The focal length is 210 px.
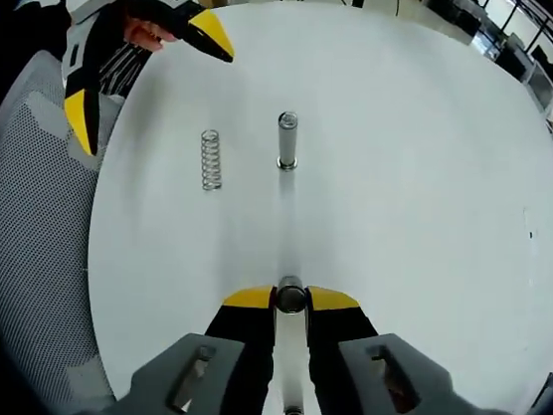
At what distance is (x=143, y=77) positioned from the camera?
0.745 feet

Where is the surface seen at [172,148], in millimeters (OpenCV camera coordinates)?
(-100, -56, 180)

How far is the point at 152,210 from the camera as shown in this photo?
0.160 m

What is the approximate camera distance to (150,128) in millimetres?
190

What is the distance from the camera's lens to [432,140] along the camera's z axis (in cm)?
18.6

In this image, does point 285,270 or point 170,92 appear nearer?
point 285,270

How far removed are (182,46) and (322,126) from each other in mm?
287

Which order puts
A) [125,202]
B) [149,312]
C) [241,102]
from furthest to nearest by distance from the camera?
[241,102] > [125,202] > [149,312]

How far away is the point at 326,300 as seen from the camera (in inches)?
3.71

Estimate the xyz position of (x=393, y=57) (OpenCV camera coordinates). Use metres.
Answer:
(0.184, -0.239, 0.234)

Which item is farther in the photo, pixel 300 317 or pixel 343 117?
pixel 343 117

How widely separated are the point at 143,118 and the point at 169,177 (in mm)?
101

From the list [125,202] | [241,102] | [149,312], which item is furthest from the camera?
[241,102]

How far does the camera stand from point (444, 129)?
0.637ft

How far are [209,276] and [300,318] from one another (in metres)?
0.072

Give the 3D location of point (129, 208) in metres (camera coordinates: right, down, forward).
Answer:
(-0.135, 0.001, 0.160)

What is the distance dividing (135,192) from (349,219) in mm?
189

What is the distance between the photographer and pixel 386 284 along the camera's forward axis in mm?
139

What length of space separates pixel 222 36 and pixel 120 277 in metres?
0.208

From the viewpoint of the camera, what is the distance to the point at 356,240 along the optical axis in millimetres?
151

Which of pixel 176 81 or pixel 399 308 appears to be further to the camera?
pixel 176 81

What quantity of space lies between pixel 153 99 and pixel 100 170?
4.27 inches

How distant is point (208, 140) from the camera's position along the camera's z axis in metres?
0.181
